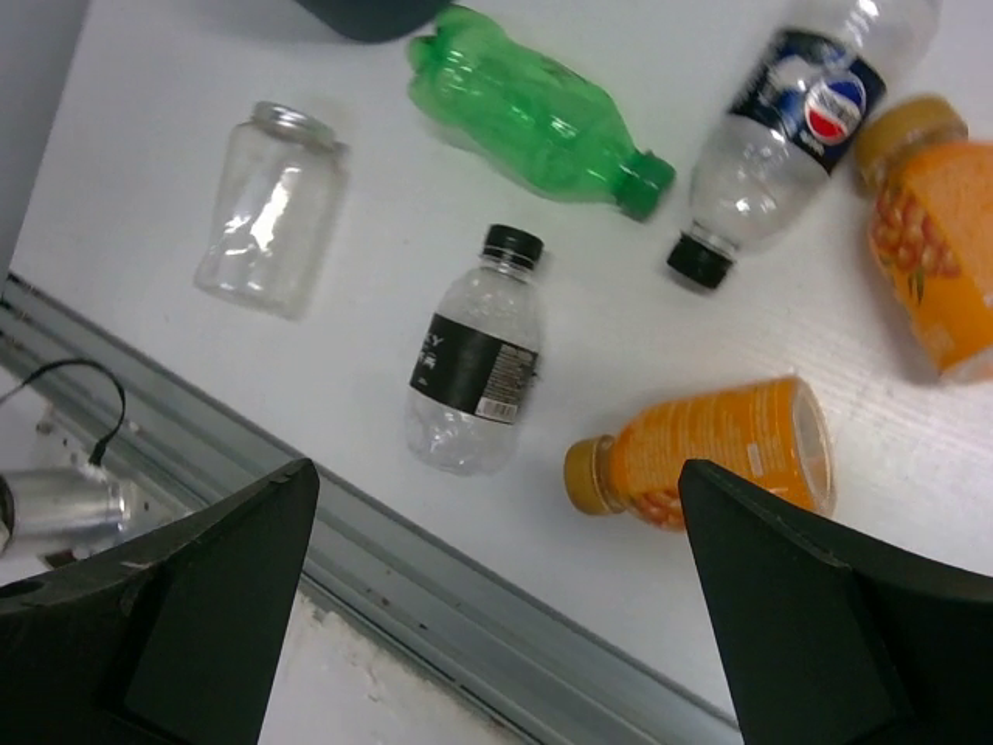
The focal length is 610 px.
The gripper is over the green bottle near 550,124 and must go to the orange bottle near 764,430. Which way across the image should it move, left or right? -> Right.
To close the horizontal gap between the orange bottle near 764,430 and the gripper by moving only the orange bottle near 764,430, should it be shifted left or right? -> Left.
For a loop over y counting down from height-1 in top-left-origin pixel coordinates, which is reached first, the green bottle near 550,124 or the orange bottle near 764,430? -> The orange bottle.
